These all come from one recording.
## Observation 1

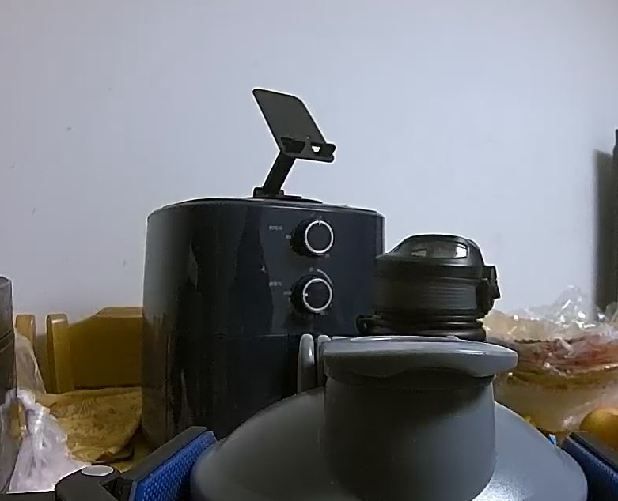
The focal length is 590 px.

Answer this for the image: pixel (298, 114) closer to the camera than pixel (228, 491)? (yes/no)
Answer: No
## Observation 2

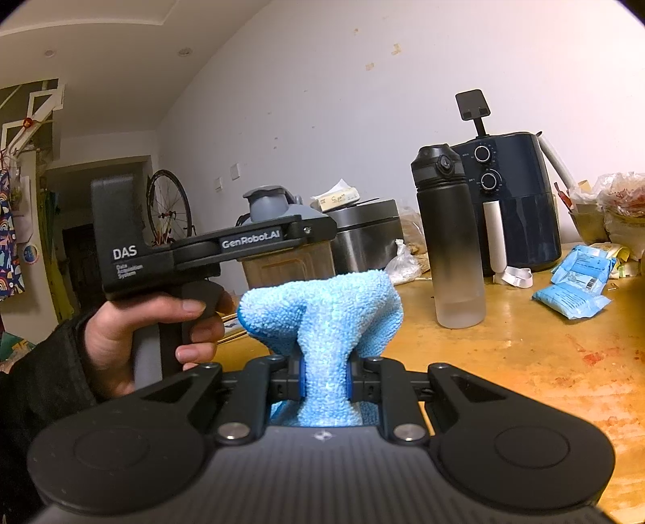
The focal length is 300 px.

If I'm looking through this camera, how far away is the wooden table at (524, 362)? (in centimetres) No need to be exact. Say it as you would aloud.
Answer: Twenty-four centimetres
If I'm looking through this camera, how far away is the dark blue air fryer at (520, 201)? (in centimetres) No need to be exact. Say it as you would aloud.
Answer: Forty-nine centimetres
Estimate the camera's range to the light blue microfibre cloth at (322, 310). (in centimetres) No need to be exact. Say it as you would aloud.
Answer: Eleven centimetres
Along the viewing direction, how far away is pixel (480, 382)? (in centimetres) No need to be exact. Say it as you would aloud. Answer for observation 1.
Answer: Nine centimetres
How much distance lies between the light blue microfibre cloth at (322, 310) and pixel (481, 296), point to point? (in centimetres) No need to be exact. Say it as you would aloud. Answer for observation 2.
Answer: Thirty-three centimetres
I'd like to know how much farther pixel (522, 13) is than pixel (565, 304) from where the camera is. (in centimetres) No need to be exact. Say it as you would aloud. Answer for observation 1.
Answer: Fifty-four centimetres
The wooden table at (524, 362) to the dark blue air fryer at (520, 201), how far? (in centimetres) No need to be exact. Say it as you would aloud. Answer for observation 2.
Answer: Thirty-nine centimetres
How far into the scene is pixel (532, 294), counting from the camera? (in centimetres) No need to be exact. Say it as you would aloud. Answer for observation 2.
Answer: Forty centimetres
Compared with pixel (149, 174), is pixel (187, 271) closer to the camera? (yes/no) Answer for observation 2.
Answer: Yes
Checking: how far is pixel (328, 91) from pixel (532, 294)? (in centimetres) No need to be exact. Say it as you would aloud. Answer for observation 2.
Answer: One hundred twenty centimetres
